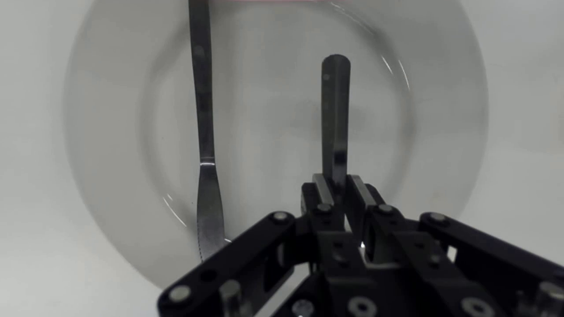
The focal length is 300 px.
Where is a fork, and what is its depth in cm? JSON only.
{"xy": [335, 110], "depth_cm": 16.0}
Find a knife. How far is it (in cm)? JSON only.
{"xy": [204, 105], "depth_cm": 18.7}
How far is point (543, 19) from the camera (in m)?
0.205
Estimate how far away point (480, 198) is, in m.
0.224
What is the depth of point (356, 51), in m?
0.196
